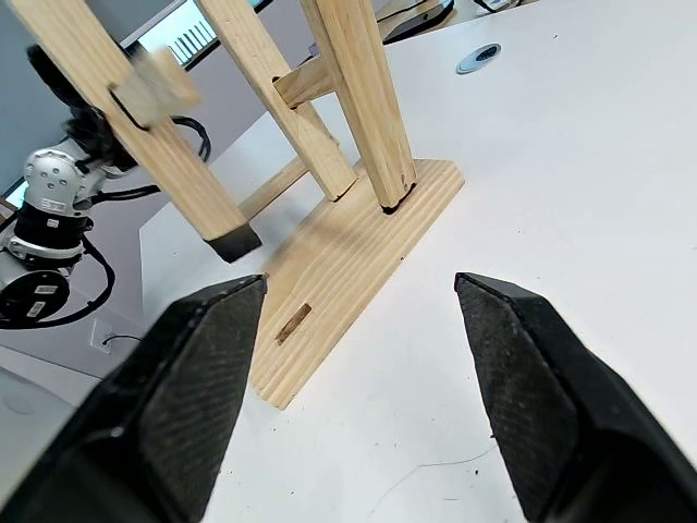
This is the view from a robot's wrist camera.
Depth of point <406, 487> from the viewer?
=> approximately 170 millimeters
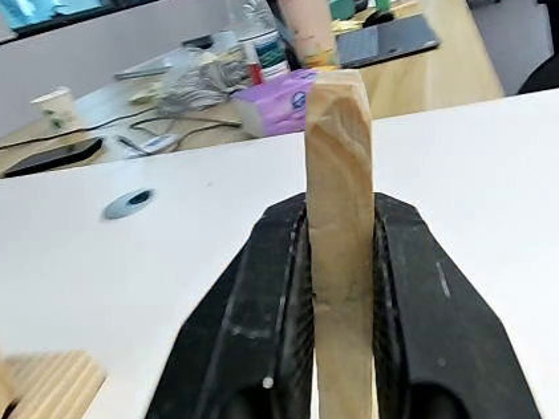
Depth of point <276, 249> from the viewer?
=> approximately 73 millimeters
